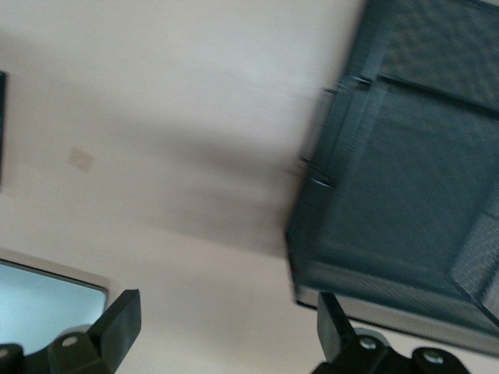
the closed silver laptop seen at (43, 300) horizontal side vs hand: Left.
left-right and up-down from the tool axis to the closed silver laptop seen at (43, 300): Left 28.9 cm; down 13.4 cm.
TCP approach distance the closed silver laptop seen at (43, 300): 25.9 cm.
